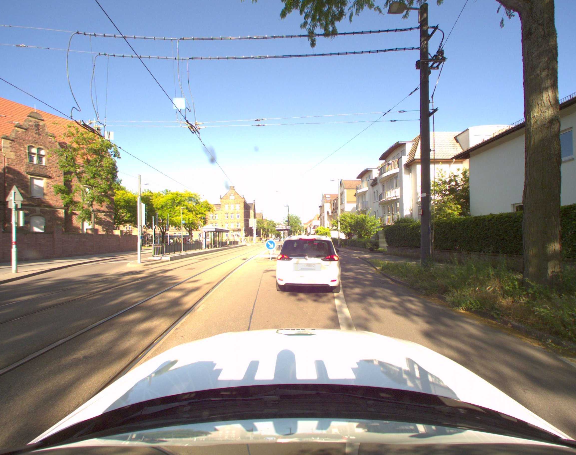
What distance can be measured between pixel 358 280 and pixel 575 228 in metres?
6.08

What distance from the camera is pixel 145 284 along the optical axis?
8.59 meters

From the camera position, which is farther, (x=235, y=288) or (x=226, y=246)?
(x=226, y=246)

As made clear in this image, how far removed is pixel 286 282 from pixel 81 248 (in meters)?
26.4

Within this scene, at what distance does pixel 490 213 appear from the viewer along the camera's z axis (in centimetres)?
968

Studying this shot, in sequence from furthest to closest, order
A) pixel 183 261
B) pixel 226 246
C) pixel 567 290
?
pixel 226 246
pixel 183 261
pixel 567 290

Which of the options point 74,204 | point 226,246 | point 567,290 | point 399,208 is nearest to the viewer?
point 567,290

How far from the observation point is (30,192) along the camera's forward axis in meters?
31.0

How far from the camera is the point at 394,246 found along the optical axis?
1774 cm

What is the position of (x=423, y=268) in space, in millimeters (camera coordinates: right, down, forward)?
(4289, 1266, 7472)

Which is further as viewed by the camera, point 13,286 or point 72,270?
point 72,270

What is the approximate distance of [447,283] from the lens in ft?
18.3

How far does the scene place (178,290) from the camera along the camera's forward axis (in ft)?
24.2

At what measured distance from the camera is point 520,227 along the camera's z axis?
15.5ft

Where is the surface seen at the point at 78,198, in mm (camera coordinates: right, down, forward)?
(-30017, -4044, 35542)

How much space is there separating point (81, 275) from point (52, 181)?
31.7 metres

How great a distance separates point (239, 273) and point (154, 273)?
4228 mm

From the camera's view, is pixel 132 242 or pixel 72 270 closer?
pixel 72 270

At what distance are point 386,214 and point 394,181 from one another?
4147 mm

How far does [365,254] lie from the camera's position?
2082 centimetres

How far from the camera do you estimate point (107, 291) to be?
759 cm

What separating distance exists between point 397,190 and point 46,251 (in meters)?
32.0

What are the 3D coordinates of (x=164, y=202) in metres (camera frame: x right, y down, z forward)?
(-26.41, -5.29, 52.93)
